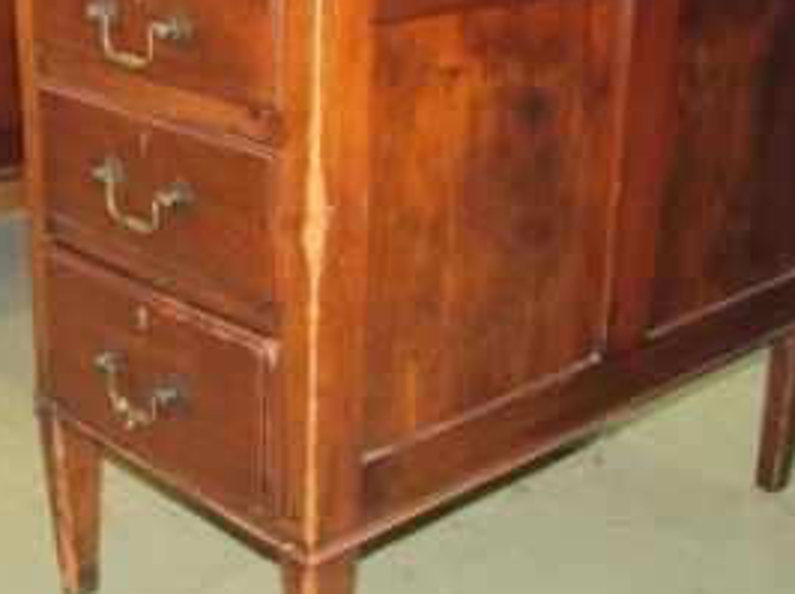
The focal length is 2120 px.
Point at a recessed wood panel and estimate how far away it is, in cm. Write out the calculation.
Pixel: (485, 201)
Edge pixels: (437, 422), (527, 4)
Size in the image = sqrt((527 - 437)**2 + (422 - 4)**2) = 428 px
True size ~ 35.1 cm
Depth = focal length * true size / size in the image = 2120 * 35.1 / 428 = 173.9 cm
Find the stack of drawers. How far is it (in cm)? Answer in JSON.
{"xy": [165, 94], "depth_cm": 168.8}
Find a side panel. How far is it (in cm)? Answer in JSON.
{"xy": [590, 171], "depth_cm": 181.3}
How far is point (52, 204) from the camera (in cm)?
185.5
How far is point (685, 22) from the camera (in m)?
1.84
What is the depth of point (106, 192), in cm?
178.1
